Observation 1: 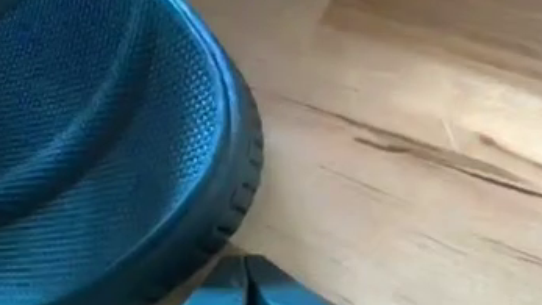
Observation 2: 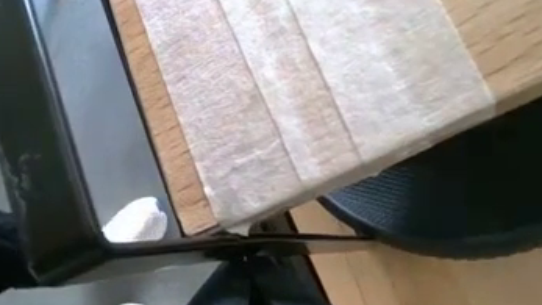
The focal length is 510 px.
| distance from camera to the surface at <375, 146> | 9.0cm. |
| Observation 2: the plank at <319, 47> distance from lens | 9.6cm. |
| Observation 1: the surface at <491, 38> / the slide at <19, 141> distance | 10.3cm. |
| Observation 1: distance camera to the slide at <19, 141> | 10.3cm. |
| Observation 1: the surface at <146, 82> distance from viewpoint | 10.4cm. |
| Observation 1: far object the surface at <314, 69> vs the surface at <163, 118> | The surface at <314, 69>. |
